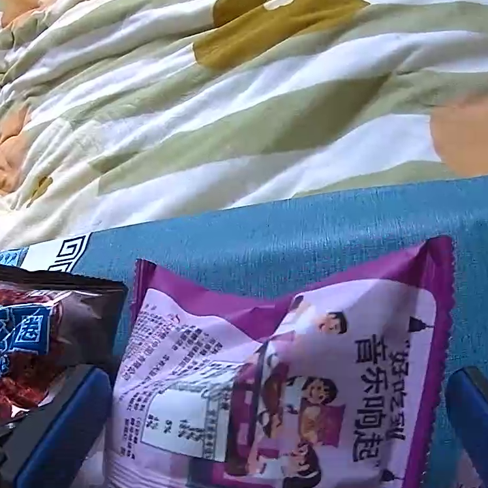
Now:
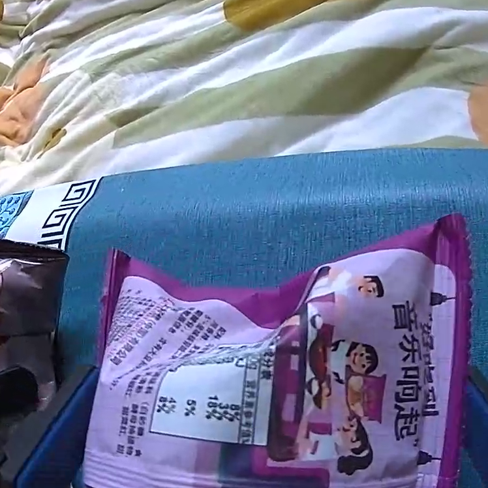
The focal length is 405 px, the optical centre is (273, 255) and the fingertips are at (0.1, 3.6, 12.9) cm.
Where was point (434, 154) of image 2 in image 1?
[387, 192]
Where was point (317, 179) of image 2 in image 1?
[281, 226]
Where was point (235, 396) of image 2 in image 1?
[200, 421]
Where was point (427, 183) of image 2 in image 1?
[377, 223]
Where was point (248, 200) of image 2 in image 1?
[221, 250]
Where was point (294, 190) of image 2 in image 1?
[261, 238]
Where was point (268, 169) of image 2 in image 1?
[239, 218]
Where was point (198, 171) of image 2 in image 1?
[177, 224]
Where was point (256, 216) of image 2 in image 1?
[229, 265]
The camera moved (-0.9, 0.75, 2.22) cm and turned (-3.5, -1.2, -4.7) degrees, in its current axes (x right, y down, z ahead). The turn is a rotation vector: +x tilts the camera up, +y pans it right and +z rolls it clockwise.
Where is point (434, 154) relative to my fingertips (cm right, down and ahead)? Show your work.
Same point in image 1: (387, 192)
Lens distortion: too large to triangulate
Estimated depth ≈ 14.7 cm
Right of the camera ≈ 6.4 cm
Down from the camera ≈ -4.0 cm
From the fingertips = (right, down, depth) − fingertips = (6.4, -4.0, 14.7) − (0.1, 3.6, 12.9) = (6.3, -7.6, 1.8) cm
Would the fingertips close on that exact spot? no
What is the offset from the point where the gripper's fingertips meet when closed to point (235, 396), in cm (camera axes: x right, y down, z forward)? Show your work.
Same point in image 1: (200, 421)
Lens distortion: too large to triangulate
Estimated depth ≈ 8.7 cm
Right of the camera ≈ -0.9 cm
Down from the camera ≈ 3.2 cm
From the fingertips = (right, down, depth) − fingertips = (-0.9, 3.2, 8.7) − (0.1, 3.6, 12.9) = (-1.0, -0.4, -4.2) cm
Would the fingertips close on that exact spot? maybe
